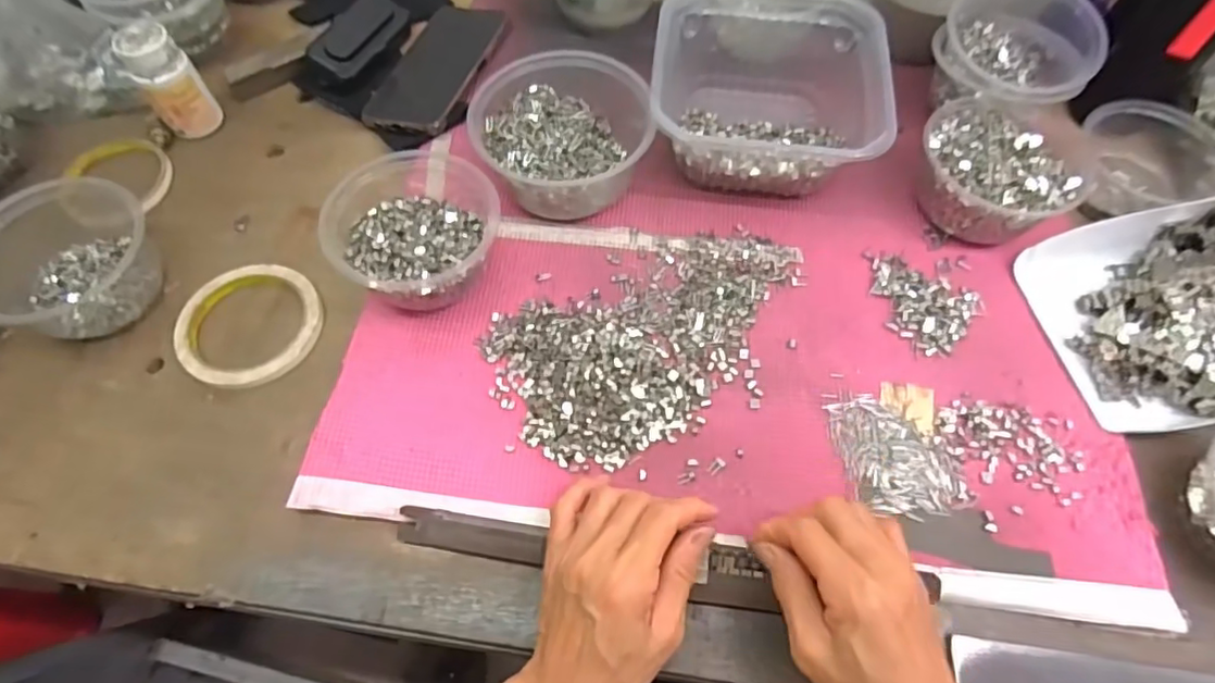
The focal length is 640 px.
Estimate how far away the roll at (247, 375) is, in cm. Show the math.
Endpoints: (174, 324), (324, 323)
Real size ≈ 10.7 cm
Size in the image = √((324 - 174)² + (324 - 323)²) = 150 px
Distance from the camera = focal length × real size / size in the image = 640 × 10.7 / 150 = 45.7 cm
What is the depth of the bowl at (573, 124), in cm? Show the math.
Endpoints: (466, 130), (656, 130)
Real size ≈ 14.7 cm
Size in the image = 656 - 466 = 190 px
Distance from the camera = focal length × real size / size in the image = 640 × 14.7 / 190 = 49.5 cm
